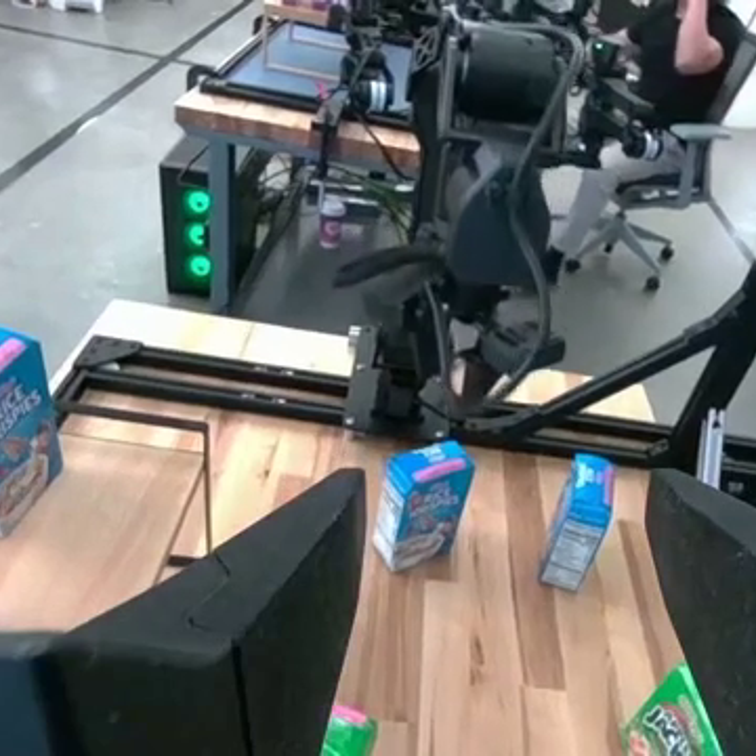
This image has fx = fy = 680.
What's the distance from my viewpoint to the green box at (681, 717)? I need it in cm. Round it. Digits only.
51
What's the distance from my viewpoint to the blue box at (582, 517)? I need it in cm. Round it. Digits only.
64
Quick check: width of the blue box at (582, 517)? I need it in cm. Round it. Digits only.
5
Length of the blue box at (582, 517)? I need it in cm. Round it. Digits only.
14
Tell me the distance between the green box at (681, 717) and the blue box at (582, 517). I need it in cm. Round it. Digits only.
19
